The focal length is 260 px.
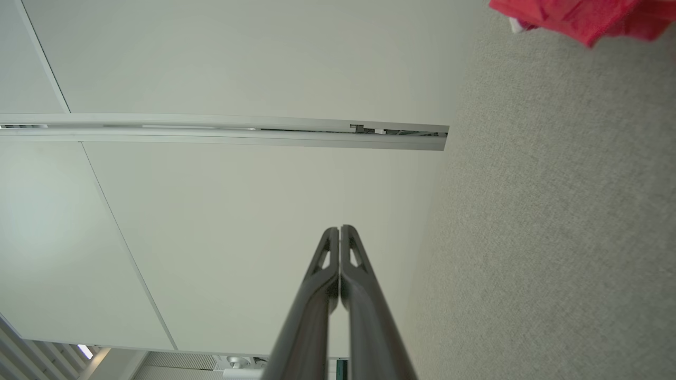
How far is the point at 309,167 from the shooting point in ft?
1.647

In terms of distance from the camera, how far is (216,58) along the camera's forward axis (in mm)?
412

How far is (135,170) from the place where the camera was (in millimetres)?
506

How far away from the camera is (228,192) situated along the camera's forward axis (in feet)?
1.735

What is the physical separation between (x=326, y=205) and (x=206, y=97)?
0.292 meters

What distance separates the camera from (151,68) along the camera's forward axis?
1.372 ft

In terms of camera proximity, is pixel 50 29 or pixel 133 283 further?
pixel 133 283

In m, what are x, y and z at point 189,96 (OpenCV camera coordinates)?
(-0.250, -0.157, 0.440)

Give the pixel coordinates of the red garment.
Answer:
(575, 16)

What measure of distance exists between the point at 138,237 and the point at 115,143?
22.8 cm

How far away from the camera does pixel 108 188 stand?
526 millimetres

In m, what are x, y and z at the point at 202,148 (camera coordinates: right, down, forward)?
(-0.250, -0.076, 0.483)

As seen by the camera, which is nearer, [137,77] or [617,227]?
[617,227]

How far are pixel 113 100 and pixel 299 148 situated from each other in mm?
331

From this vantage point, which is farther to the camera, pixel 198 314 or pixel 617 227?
pixel 198 314

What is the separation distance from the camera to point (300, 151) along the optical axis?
489 millimetres

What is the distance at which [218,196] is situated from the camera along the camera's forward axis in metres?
0.533

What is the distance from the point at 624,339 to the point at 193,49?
56.3 cm
